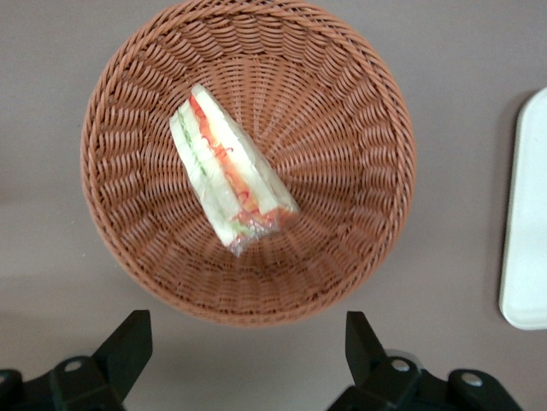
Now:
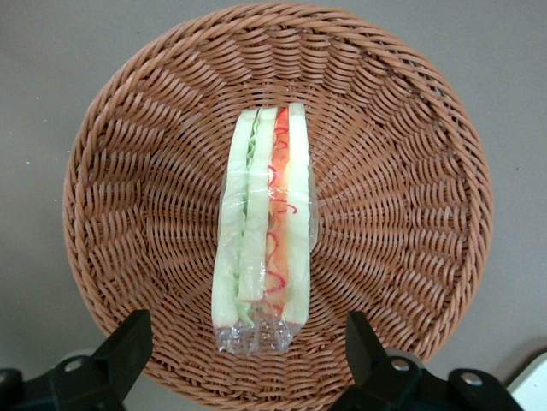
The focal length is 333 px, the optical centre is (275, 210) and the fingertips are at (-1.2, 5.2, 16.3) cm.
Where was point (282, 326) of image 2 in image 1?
[265, 219]
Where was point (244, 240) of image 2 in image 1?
[212, 188]
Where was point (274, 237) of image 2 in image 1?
[229, 174]
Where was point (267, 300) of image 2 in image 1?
[246, 210]
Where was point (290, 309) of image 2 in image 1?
[262, 206]
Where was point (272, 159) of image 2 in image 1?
[200, 131]
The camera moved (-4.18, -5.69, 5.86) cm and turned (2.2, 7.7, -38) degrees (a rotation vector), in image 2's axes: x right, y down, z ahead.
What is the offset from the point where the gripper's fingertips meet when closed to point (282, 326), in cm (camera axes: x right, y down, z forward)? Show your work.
Match in image 1: (265, 219)
Lens distortion: small
Without the rotation = (265, 219) rotated by (-2.2, -7.7, 38) degrees = (215, 208)
Parallax in y = 208 - 326 = -118 px
Pixels from centre = 208 - 210 = -2 px
Depth = (focal length * move down - pixels from centre * move ahead) / parallax = (333 * (-5.69) - (-2) * 5.86) / (-118) = (-1894.77 - (-11.72)) / (-118) = -1883.05 / (-118) = 16.0 cm
Right of the camera = (x - centre x) * depth / focal length = (282 - 275) * 16.0 / 333 = 0.3 cm
Down from the camera = (y - centre y) * depth / focal length = (326 - 210) * 16.0 / 333 = 5.6 cm
From the fingertips = (right, down, depth) - fingertips = (0.3, 5.6, 16.0) - (-1.2, 5.2, 16.3) = (1.5, 0.4, -0.3) cm
Between the fingers? yes
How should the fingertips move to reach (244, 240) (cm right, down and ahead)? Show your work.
Match in image 1: (212, 188)
Lens distortion: small
Without the rotation = (212, 188) rotated by (-2.2, -7.7, 38) degrees = (192, 150)
Parallax in y = 150 - 240 = -90 px
Pixels from centre = 150 - 210 = -60 px
Depth = (focal length * move down - pixels from centre * move ahead) / parallax = (333 * (-5.69) - (-60) * 5.86) / (-90) = (-1894.77 - (-351.6)) / (-90) = -1543.17 / (-90) = 17.1 cm
Right of the camera = (x - centre x) * depth / focal length = (244 - 275) * 17.1 / 333 = -1.6 cm
Down from the camera = (y - centre y) * depth / focal length = (240 - 210) * 17.1 / 333 = 1.5 cm
From the fingertips = (right, down, depth) - fingertips = (-1.6, 1.5, 17.1) - (-1.2, 5.2, 16.3) = (-0.4, -3.7, 0.8) cm
Between the fingers? no
